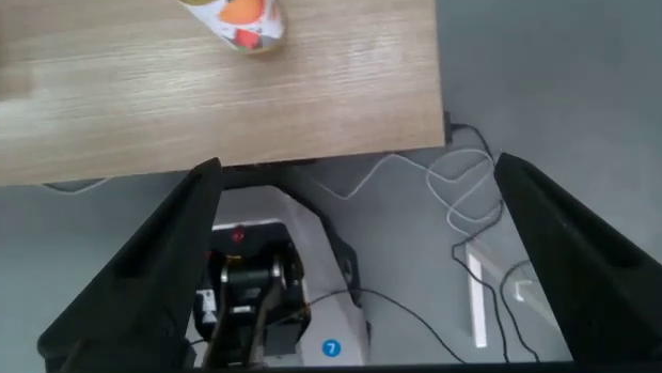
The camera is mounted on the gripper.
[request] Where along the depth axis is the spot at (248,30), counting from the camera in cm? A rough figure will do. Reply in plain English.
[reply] Roughly 30 centimetres.
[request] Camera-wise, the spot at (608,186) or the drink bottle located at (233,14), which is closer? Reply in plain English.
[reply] It looks like the drink bottle located at (233,14) is nearer.
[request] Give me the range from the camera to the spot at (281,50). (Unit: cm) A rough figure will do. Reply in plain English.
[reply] It's roughly 35 centimetres from the lens.
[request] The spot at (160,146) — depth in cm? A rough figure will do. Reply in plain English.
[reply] Its depth is about 37 centimetres.
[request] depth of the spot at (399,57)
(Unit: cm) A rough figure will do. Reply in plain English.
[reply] Approximately 34 centimetres.
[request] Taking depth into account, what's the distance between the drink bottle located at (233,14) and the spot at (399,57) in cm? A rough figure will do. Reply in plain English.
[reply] About 16 centimetres, straight-line.
